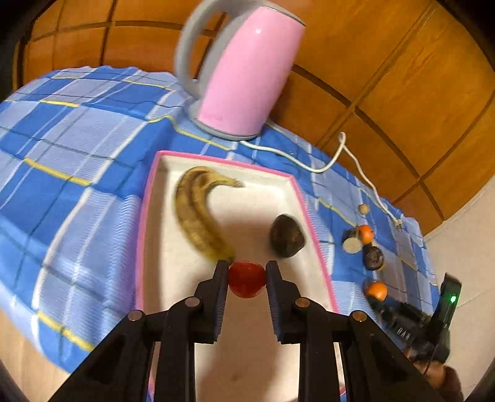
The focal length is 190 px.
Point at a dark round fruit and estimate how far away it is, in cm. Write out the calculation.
Position in the image: (286, 235)
Edges: (272, 222), (298, 251)
Size in pixels = √((298 - 272)² + (251 - 222)²) = 39 px
Physical size ≈ 4.4 cm
Distance = focal length · physical size / size in pixels = 190 · 4.4 / 39 = 21.4 cm
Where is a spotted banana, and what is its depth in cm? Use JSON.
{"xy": [198, 213], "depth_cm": 17.0}
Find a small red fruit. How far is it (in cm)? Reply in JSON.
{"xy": [246, 279], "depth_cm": 11.5}
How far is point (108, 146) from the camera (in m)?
0.198
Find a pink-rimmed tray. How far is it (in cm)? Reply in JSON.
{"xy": [145, 216], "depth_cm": 14.5}
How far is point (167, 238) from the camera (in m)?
0.170
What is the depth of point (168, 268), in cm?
15.6
